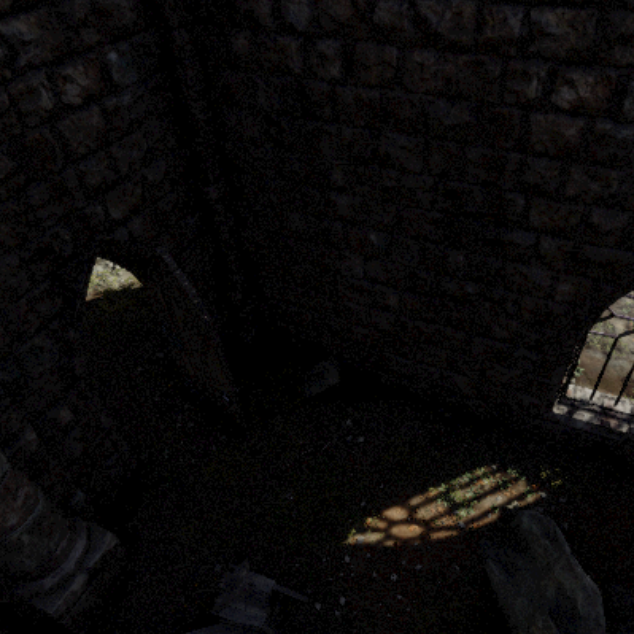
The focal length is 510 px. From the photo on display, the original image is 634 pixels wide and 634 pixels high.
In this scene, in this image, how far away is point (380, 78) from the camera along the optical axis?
5.66 m

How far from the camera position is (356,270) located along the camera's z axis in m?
7.69

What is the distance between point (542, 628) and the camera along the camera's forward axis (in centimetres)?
543

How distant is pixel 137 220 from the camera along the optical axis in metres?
6.88

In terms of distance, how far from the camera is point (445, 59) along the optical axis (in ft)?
17.0

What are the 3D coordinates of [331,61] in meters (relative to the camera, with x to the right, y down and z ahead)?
(0.21, -2.94, 5.82)

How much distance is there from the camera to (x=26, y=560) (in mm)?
5995

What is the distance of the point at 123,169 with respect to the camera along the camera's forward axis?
647cm

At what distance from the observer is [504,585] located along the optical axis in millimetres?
6274

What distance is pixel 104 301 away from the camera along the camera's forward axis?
37.8ft

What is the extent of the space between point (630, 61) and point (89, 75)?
216 inches

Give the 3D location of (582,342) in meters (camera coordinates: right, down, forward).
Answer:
(3.83, 0.36, 6.84)

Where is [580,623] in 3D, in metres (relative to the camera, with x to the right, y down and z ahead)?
(2.95, 3.40, 5.33)
